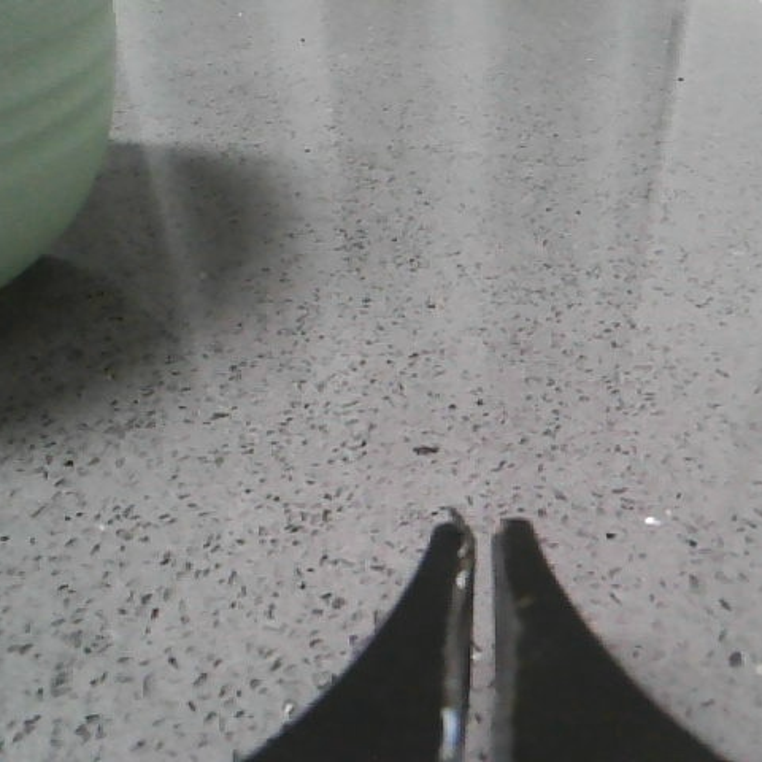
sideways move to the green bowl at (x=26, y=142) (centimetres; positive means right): -10
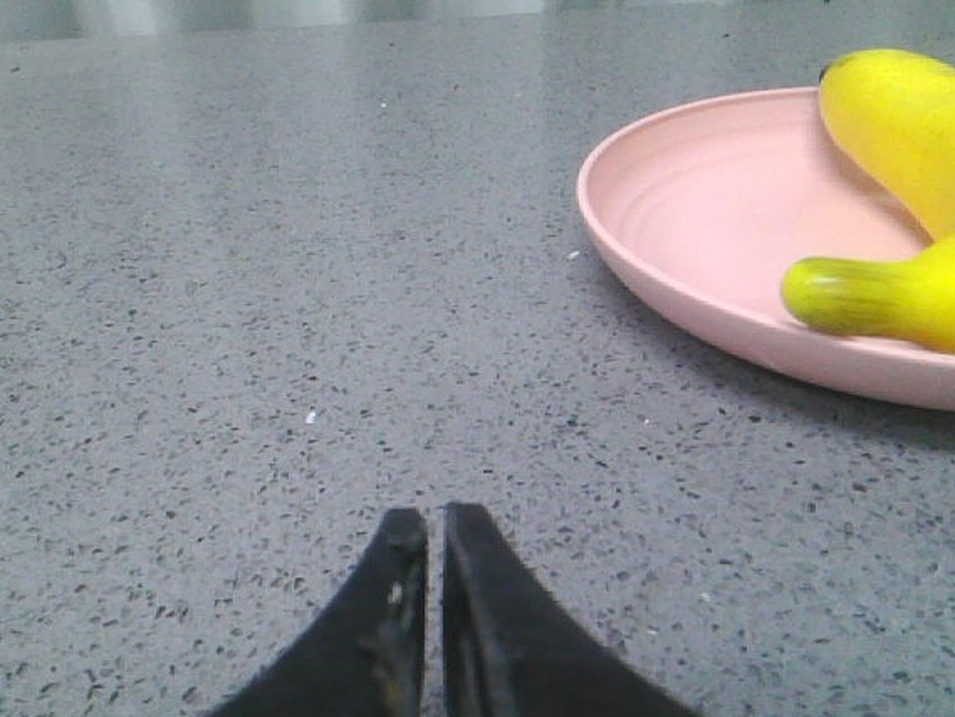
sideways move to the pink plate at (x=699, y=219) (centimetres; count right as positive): +10
